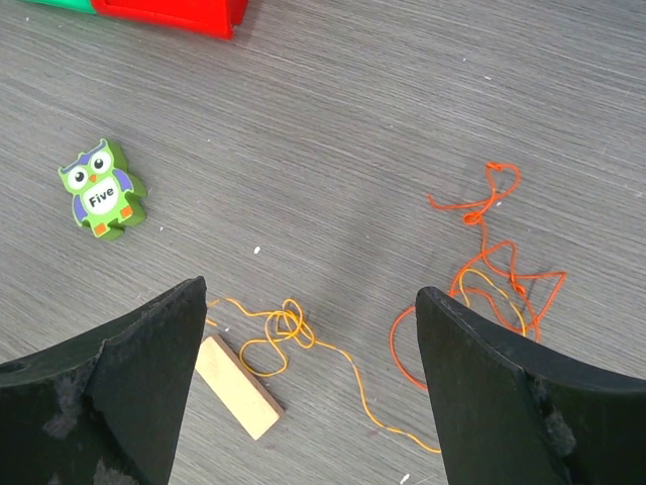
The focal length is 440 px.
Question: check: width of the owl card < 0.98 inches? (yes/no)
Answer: no

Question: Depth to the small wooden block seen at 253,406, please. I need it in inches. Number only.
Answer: 11.7

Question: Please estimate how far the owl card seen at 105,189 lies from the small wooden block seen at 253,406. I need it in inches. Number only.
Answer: 7.8

